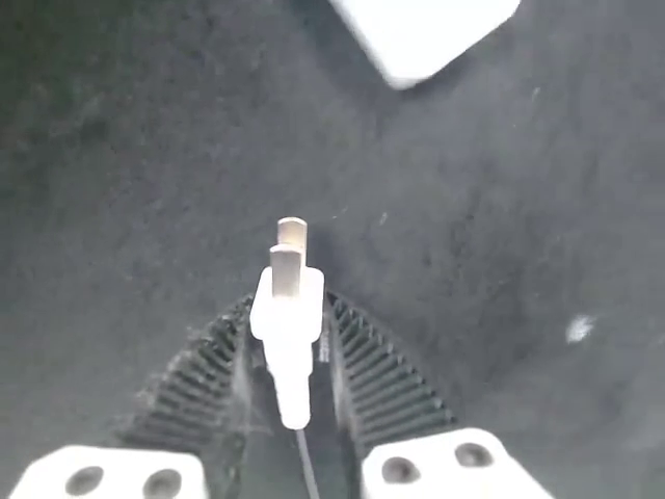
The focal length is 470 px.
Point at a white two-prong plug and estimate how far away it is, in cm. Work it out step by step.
Location: (283, 317)
Edge pixels: (251, 320), (321, 325)
Size in pixels = sqrt((321 - 251)^2 + (325 - 320)^2) = 70 px
Real size: about 1.6 cm
Distance from the camera = focal length * real size / size in pixels = 470 * 1.6 / 70 = 10.7 cm
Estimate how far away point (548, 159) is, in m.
0.128
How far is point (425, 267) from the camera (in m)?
0.129
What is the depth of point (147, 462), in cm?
7.3
